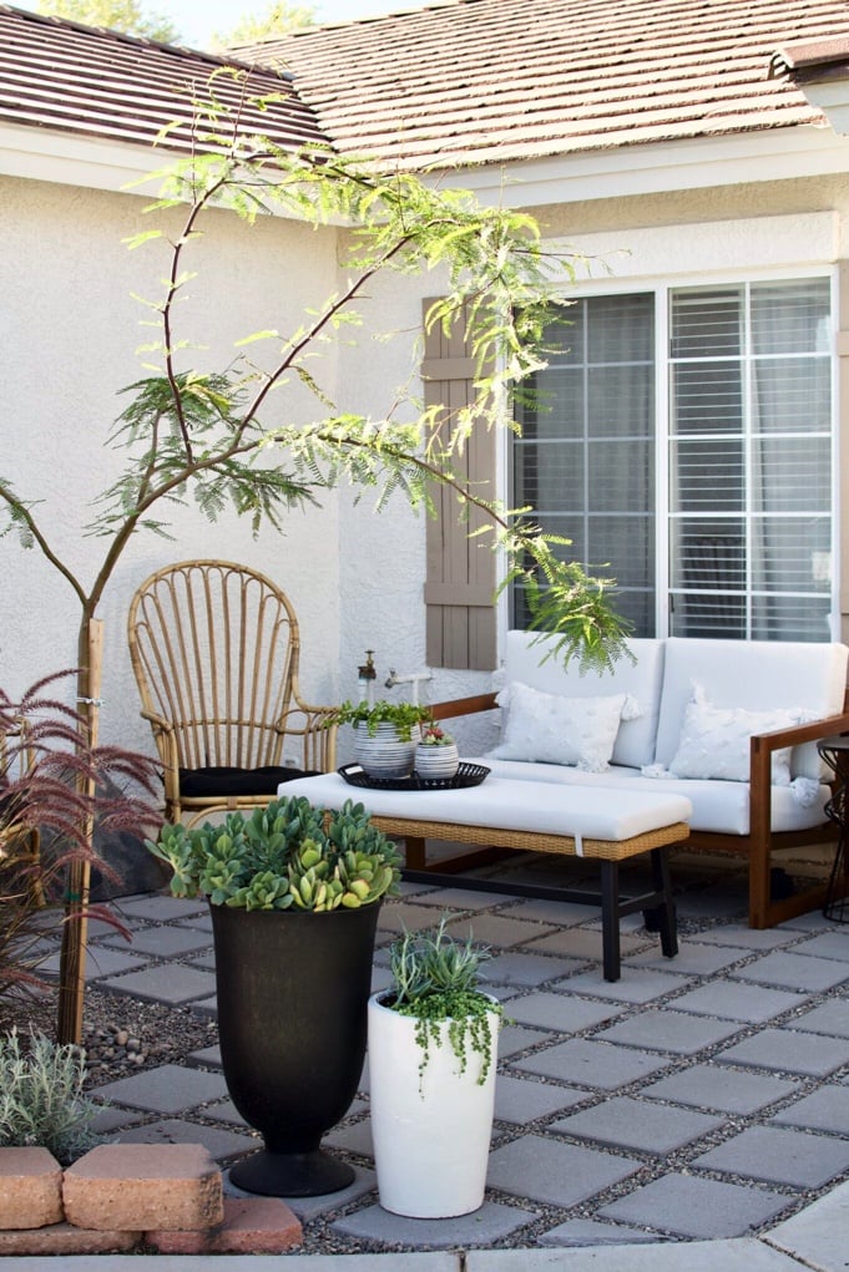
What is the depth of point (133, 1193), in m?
3.252
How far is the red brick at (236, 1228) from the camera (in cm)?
324.8
